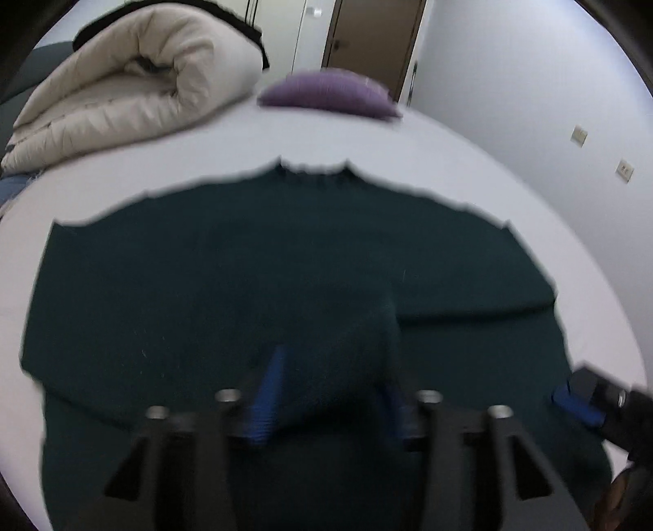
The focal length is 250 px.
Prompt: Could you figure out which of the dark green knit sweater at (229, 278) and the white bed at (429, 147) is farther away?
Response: the white bed

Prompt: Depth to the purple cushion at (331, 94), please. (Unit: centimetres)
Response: 58.5 cm

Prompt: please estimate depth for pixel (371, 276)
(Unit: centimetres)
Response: 19.7 cm

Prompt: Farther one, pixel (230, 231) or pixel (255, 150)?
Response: pixel (255, 150)

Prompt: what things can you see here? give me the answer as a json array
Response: ["dark green top", "bed with a white sheet", "purple cushion", "rolled-up cream duvet", "brown door", "wall switches", "gripper"]

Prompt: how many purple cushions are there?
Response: there's one purple cushion.

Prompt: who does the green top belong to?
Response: can't tell from the photo

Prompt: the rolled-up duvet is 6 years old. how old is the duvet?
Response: the duvet is 6 years old.

